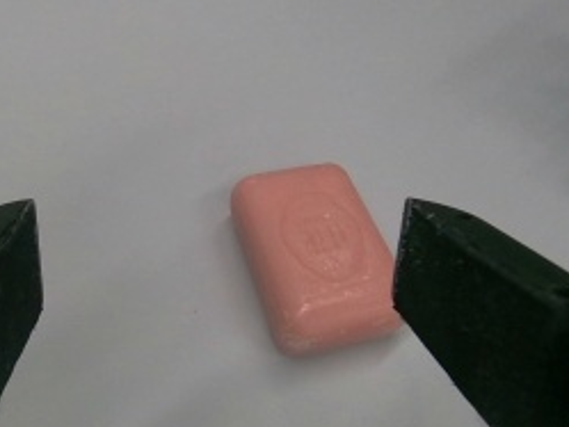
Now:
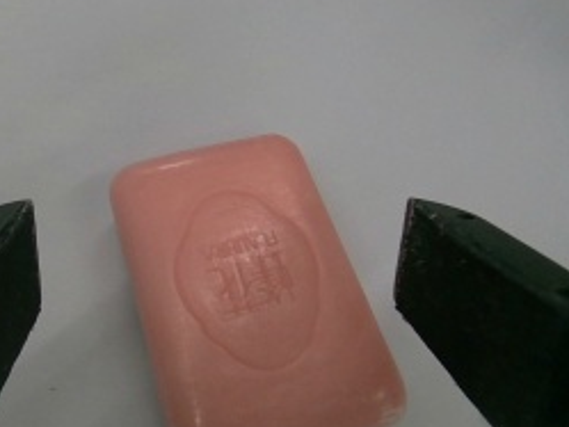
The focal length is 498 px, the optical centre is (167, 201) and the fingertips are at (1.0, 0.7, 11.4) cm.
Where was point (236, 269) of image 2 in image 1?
[315, 231]
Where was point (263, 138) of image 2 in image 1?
[326, 164]
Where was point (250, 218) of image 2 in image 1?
[322, 206]
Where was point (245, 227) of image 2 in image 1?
[320, 210]
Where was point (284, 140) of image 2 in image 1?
[338, 166]
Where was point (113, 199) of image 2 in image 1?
[233, 198]
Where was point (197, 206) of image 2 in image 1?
[290, 198]
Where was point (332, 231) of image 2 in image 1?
[370, 215]
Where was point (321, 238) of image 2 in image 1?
[363, 218]
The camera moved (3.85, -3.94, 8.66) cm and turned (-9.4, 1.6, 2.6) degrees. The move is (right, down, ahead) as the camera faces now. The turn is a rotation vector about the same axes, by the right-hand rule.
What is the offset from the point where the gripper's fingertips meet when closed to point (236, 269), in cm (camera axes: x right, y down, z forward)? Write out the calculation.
Match in image 1: (315, 231)
Lens distortion: small
Corrected for the turn = (315, 231) rotated by (9.4, -1.6, -2.6) degrees = (300, 143)
Shift in y = 143 - 269 = -126 px
Pixels from centre = 143 - 201 = -58 px
Depth = (focal length * move down - pixels from centre * move ahead) / shift = (498 * (-3.94) - (-58) * 8.66) / (-126) = (-1962.12 - (-502.28)) / (-126) = -1459.84 / (-126) = 11.6 cm
Right of the camera = (x - centre x) * depth / focal length = (236 - 167) * 11.6 / 498 = 1.6 cm
Down from the camera = (y - centre y) * depth / focal length = (269 - 201) * 11.6 / 498 = 1.6 cm
From the fingertips = (right, down, depth) - fingertips = (1.6, 1.6, 11.6) - (1.0, 0.7, 11.4) = (0.6, 0.9, 0.2) cm
Would the fingertips close on that exact spot? yes
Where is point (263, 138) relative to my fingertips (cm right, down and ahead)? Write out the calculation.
Match in image 1: (326, 164)
Lens distortion: small
Corrected for the turn = (326, 164) rotated by (9.4, -1.6, -2.6) degrees = (311, 74)
Shift in y = 74 - 138 = -64 px
Pixels from centre = 74 - 201 = -127 px
Depth = (focal length * move down - pixels from centre * move ahead) / shift = (498 * (-3.94) - (-127) * 8.66) / (-64) = (-1962.12 - (-1099.82)) / (-64) = -862.3 / (-64) = 13.5 cm
Right of the camera = (x - centre x) * depth / focal length = (263 - 167) * 13.5 / 498 = 2.6 cm
Down from the camera = (y - centre y) * depth / focal length = (138 - 201) * 13.5 / 498 = -1.7 cm
From the fingertips = (right, down, depth) - fingertips = (2.6, -1.7, 13.5) - (1.0, 0.7, 11.4) = (1.6, -2.4, 2.1) cm
Would the fingertips close on that exact spot? no
